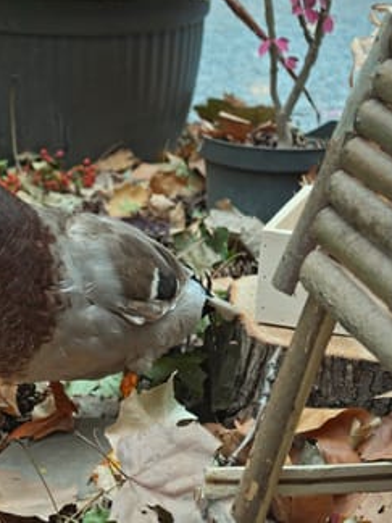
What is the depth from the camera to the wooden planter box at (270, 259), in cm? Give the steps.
Opposite edges: (302, 186), (294, 328)
Real size parallel to the image plane ≈ 24.4 cm
Size in pixels = sqrt((302 - 294)^2 + (328 - 186)^2) = 142 px
Focal length ≈ 1310 px
Distance = focal length * real size / size in pixels = 1310 * 24.4 / 142 = 225.1 cm
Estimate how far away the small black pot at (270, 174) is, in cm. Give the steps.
Opposite edges: (200, 154), (323, 154)
Real size parallel to the image plane ≈ 30.3 cm
Size in pixels = 323 - 200 = 123 px
Distance = focal length * real size / size in pixels = 1310 * 30.3 / 123 = 322.7 cm
